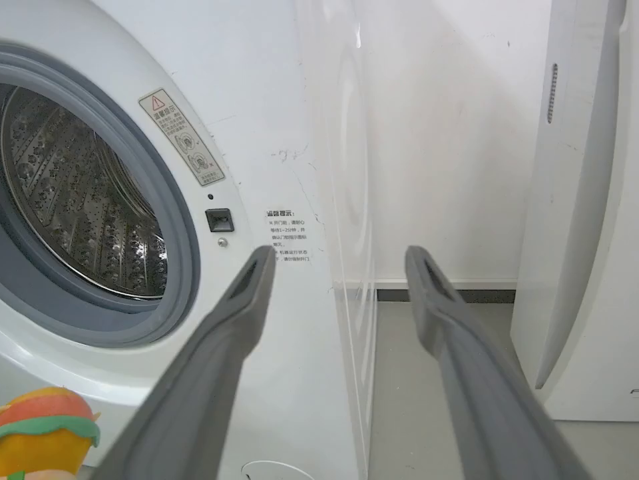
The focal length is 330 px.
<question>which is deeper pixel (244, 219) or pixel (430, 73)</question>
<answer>pixel (430, 73)</answer>
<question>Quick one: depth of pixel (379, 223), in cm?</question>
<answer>81.1</answer>
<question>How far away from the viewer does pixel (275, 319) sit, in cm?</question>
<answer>31.1</answer>
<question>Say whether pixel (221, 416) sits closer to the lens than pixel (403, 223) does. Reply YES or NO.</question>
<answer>YES</answer>
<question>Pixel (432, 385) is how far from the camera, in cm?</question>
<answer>66.3</answer>
